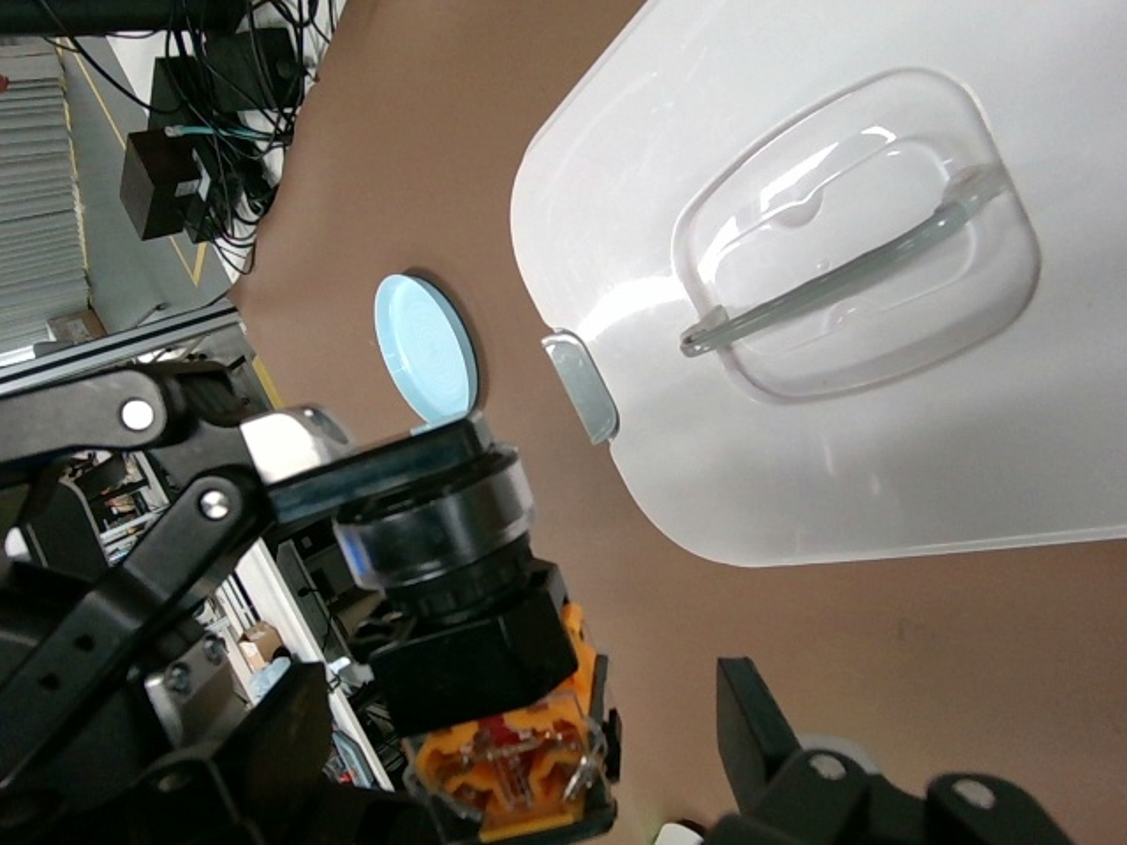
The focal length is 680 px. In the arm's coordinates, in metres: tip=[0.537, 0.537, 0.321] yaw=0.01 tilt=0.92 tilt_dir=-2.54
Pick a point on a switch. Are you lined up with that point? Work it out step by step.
Switch: pixel (500, 749)
Where the gripper would land if lowered vertically: (522, 673)
Offset right in the image ≈ 0.027 m (as if seen from straight overhead; perspective puts the point's pixel left of the landing spot)
Offset up in the image ≈ 0.030 m (as if seen from straight overhead; perspective puts the point's pixel below the landing spot)
Image right, in the arm's axes = (cos(yaw), sin(yaw)) = (cos(0.01), sin(0.01)) = (1.000, 0.010)
Image up, in the arm's axes = (-sin(yaw), cos(yaw)) = (-0.010, 1.000)
Move = offset right × image right + offset up × image up = 0.027 × (1.000, 0.010) + 0.030 × (-0.010, 1.000) = (0.027, 0.030) m
New position = tip + move = (0.537, 0.537) + (0.027, 0.030) = (0.564, 0.567) m
Length of the move = √(0.027² + 0.030²) = 0.040 m
Lined up (within 0.02 m)? 0.040 ≥ 0.02, so no
